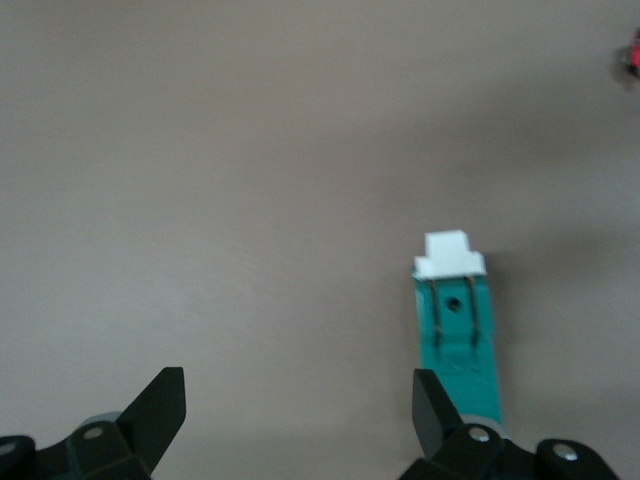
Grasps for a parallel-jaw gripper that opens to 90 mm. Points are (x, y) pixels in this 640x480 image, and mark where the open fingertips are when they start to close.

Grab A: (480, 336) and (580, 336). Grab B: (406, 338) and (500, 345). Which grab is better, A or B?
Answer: B

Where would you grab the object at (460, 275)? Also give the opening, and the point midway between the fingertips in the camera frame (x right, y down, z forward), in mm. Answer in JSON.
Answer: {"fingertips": [[401, 330], [502, 324]], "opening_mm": 64, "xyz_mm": [83, 54, 252]}

